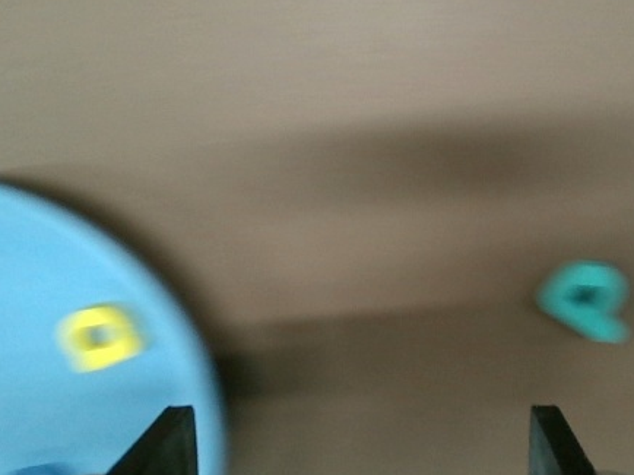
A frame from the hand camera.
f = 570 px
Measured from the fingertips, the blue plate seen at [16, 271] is 15.5 cm away.
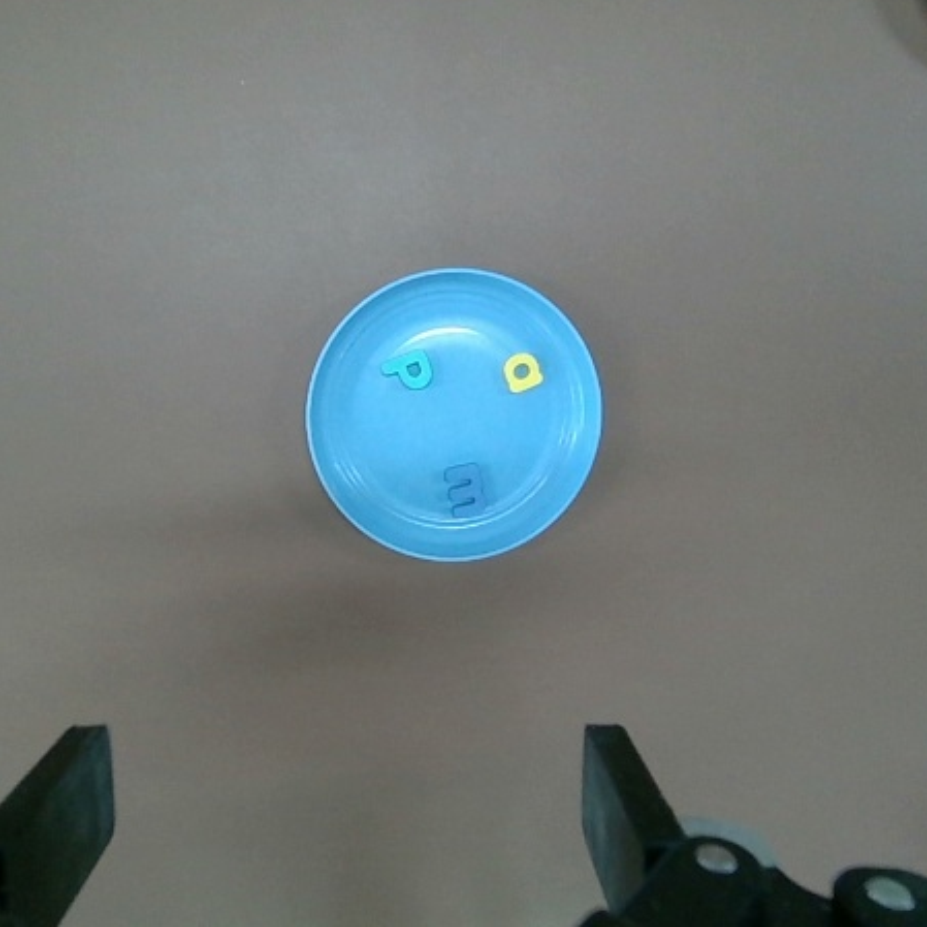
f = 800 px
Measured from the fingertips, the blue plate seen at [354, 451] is 38.6 cm away.
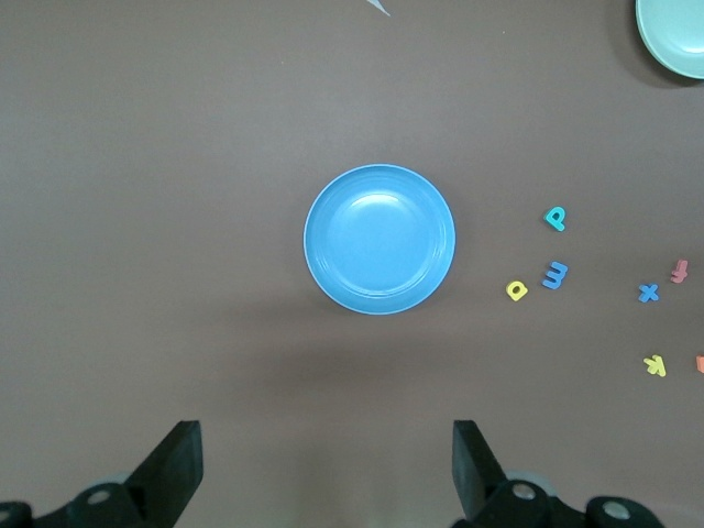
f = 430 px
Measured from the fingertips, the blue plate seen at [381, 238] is 42.4 cm away.
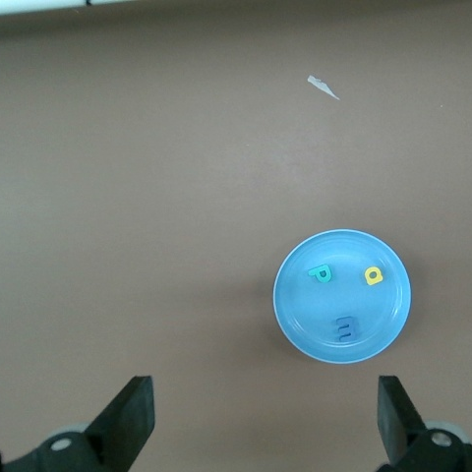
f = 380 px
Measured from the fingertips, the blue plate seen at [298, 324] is 40.5 cm away.
